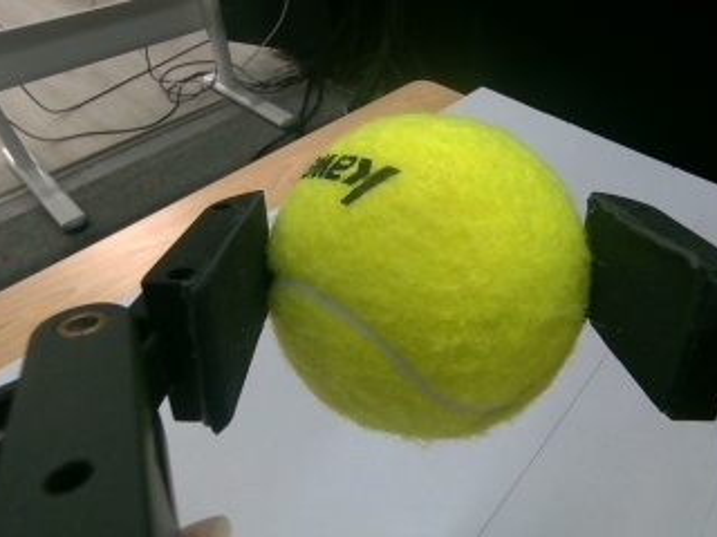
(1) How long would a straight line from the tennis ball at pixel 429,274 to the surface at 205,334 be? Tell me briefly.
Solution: Straight line: 36 millimeters.
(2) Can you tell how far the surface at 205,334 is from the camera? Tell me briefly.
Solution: Estimated at 77 millimeters.
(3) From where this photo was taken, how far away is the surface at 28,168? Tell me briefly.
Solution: Around 1603 millimeters.
